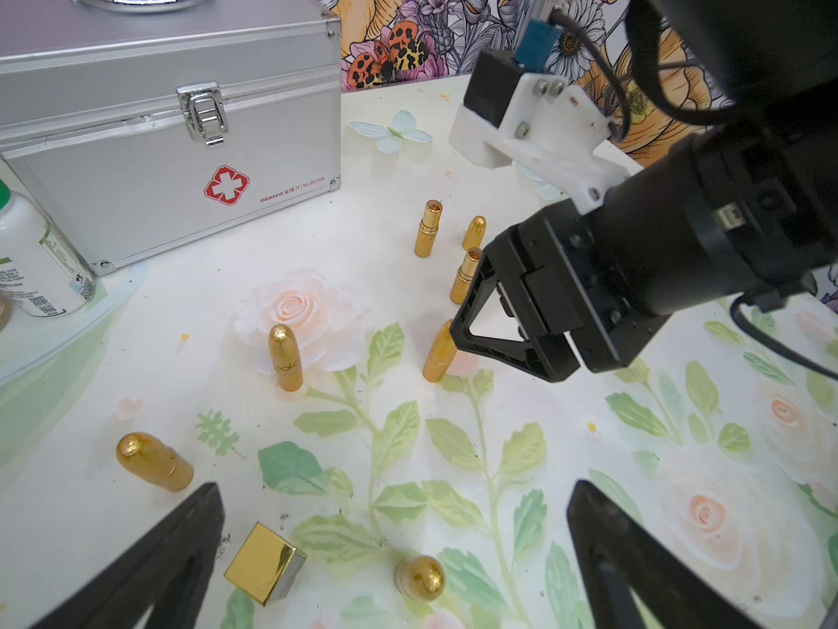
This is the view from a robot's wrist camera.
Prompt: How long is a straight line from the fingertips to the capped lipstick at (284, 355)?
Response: 16.5 cm

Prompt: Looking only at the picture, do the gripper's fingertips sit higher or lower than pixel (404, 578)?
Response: Higher

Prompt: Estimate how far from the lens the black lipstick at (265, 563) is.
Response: 16.0 cm

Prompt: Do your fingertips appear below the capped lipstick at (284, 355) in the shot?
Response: Yes

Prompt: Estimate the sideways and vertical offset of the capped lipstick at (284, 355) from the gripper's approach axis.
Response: Left by 7.8 cm / down by 4.9 cm

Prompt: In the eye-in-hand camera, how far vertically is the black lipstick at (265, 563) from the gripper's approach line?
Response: Down by 8.2 cm

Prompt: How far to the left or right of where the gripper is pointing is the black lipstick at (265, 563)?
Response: Left by 6.1 cm

